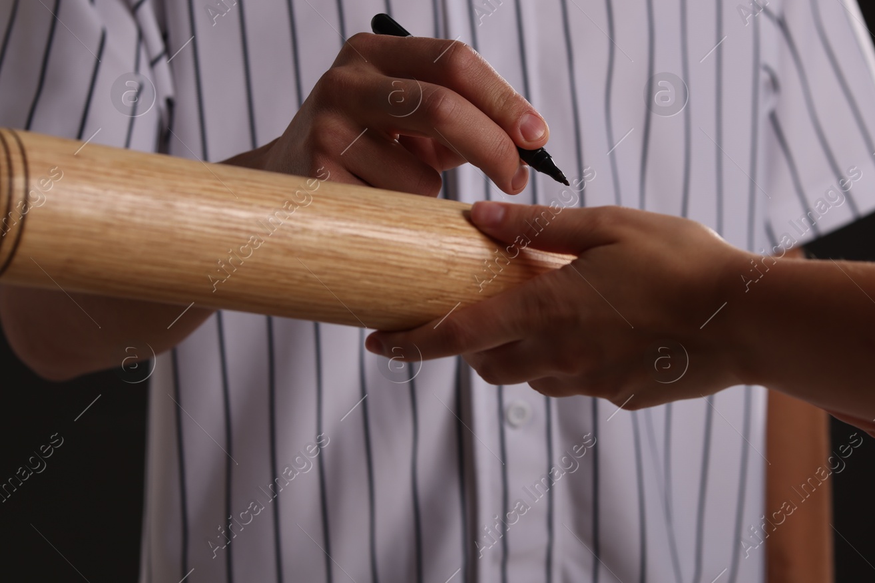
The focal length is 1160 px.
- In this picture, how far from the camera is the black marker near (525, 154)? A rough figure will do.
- 48 cm.
